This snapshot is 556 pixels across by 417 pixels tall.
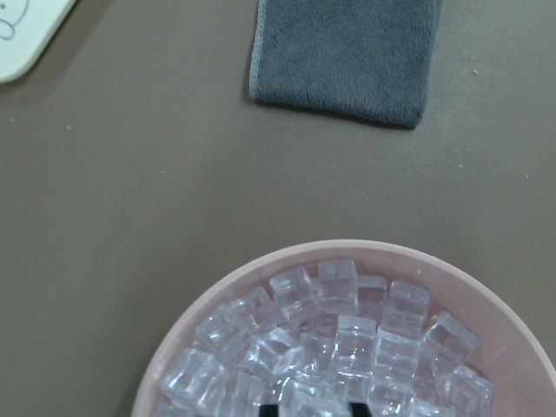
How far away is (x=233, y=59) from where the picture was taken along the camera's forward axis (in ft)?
0.960

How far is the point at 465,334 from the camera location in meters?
0.217

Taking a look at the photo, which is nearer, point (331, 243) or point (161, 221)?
point (331, 243)

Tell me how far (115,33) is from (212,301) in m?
0.213

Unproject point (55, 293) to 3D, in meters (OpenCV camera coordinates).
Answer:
(-0.157, 0.060, 0.282)

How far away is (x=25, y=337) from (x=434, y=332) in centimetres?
27.0

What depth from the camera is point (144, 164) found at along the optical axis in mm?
288

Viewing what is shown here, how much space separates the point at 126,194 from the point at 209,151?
67 millimetres

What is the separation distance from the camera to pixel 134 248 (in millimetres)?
284

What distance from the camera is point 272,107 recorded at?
290 millimetres

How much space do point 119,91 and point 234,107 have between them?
0.084 m

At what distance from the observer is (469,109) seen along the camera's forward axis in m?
0.288

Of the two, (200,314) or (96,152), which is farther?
(96,152)

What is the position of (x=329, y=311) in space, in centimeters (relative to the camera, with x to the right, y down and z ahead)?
(2.9, 5.9, 22.8)

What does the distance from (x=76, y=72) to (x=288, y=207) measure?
0.184m

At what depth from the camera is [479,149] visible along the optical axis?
0.286 meters

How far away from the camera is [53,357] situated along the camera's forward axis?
279 millimetres

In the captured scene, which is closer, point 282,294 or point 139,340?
point 282,294

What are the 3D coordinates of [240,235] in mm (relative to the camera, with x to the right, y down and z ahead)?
(-27, 20, 284)

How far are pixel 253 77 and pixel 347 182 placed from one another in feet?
0.320

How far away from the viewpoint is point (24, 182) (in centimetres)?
28.8
